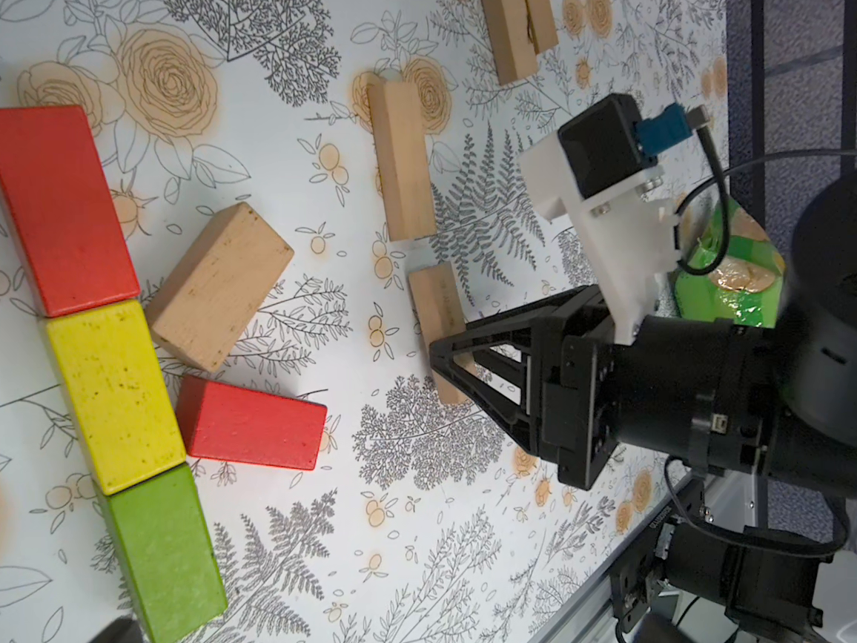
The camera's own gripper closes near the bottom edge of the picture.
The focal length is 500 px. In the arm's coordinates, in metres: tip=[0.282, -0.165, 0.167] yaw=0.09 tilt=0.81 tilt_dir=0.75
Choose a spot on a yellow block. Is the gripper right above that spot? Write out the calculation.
Yellow block: at (115, 397)
Spot straight below the gripper: (177, 497)
Offset right in the image ≈ -0.022 m
Offset up in the image ≈ 0.036 m
Image right, in the arm's axes = (cos(yaw), sin(yaw)) = (cos(0.09), sin(0.09)) = (0.996, 0.090)
Image up, in the arm's axes = (-sin(yaw), cos(yaw)) = (-0.090, 0.996)
Move = offset right × image right + offset up × image up = -0.022 × (0.996, 0.090) + 0.036 × (-0.090, 0.996) = (-0.025, 0.034) m
New position = tip + move = (0.282, -0.165) + (-0.025, 0.034) = (0.257, -0.131) m
Length of the move = √((-0.025)² + 0.034²) = 0.042 m
Lined up (within 0.02 m)? 0.042 ≥ 0.02, so no
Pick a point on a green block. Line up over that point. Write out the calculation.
Green block: at (165, 555)
Spot straight below the gripper: (177, 497)
Offset right in the image ≈ -0.004 m
Offset up in the image ≈ -0.020 m
Image right, in the arm's axes = (cos(yaw), sin(yaw)) = (cos(0.09), sin(0.09)) = (0.996, 0.090)
Image up, in the arm's axes = (-sin(yaw), cos(yaw)) = (-0.090, 0.996)
Move = offset right × image right + offset up × image up = -0.004 × (0.996, 0.090) + (-0.020) × (-0.090, 0.996) = (-0.002, -0.020) m
New position = tip + move = (0.282, -0.165) + (-0.002, -0.020) = (0.280, -0.185) m
Length of the move = √((-0.002)² + (-0.020)²) = 0.02010 m
Lined up already (within 0.02 m)? 0.02010 ≥ 0.02, so no
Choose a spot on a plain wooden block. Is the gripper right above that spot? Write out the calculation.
Plain wooden block: at (219, 285)
Spot straight below the gripper: (177, 497)
Offset right in the image ≈ 0.015 m
Offset up in the image ≈ 0.075 m
Image right, in the arm's axes = (cos(yaw), sin(yaw)) = (cos(0.09), sin(0.09)) = (0.996, 0.090)
Image up, in the arm's axes = (-sin(yaw), cos(yaw)) = (-0.090, 0.996)
Move = offset right × image right + offset up × image up = 0.015 × (0.996, 0.090) + 0.075 × (-0.090, 0.996) = (0.008, 0.076) m
New position = tip + move = (0.282, -0.165) + (0.008, 0.076) = (0.290, -0.089) m
Length of the move = √(0.008² + 0.076²) = 0.076 m
Lined up (within 0.02 m)? 0.076 ≥ 0.02, so no
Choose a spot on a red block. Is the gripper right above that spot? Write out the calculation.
Red block: at (54, 207)
Spot straight below the gripper: (177, 497)
Offset right in the image ≈ -0.039 m
Offset up in the image ≈ 0.094 m
Image right, in the arm's axes = (cos(yaw), sin(yaw)) = (cos(0.09), sin(0.09)) = (0.996, 0.090)
Image up, in the arm's axes = (-sin(yaw), cos(yaw)) = (-0.090, 0.996)
Move = offset right × image right + offset up × image up = -0.039 × (0.996, 0.090) + 0.094 × (-0.090, 0.996) = (-0.047, 0.090) m
New position = tip + move = (0.282, -0.165) + (-0.047, 0.090) = (0.235, -0.075) m
Length of the move = √((-0.047)² + 0.090²) = 0.102 m
Lined up (within 0.02 m)? 0.102 ≥ 0.02, so no
